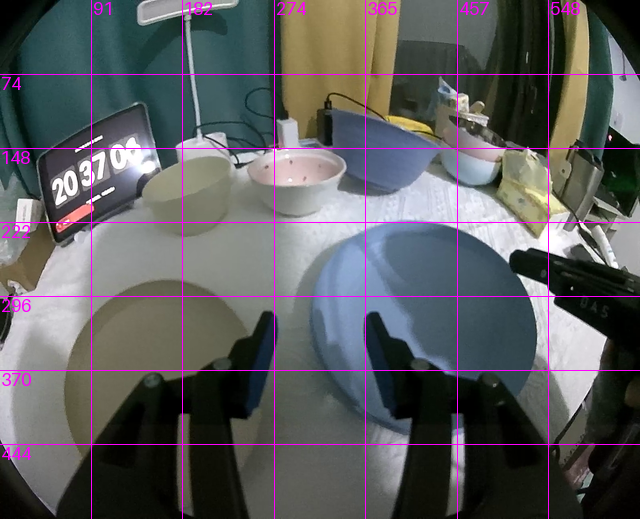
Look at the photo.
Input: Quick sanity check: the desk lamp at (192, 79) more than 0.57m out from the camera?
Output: No
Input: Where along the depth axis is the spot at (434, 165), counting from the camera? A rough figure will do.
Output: 0.42m
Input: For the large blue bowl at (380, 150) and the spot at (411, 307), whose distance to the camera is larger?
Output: The large blue bowl at (380, 150)
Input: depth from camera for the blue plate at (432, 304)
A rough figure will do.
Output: 0.19m
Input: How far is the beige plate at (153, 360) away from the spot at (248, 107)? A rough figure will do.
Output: 0.43m
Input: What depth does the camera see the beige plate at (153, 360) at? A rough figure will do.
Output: 0.16m
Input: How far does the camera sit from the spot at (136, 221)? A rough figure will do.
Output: 0.30m
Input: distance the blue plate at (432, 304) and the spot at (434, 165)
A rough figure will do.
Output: 0.35m
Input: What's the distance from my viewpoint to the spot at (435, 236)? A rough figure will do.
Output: 0.22m
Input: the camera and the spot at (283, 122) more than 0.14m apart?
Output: Yes
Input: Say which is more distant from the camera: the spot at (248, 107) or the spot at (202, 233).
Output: The spot at (248, 107)
